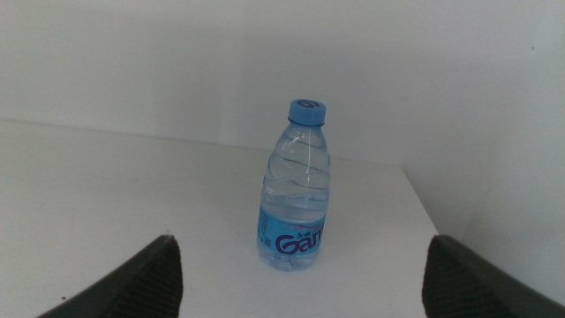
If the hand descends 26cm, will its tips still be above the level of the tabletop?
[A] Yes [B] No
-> B
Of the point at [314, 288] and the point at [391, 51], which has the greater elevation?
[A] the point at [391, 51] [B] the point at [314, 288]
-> A
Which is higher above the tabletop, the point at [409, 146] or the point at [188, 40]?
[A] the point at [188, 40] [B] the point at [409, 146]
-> A
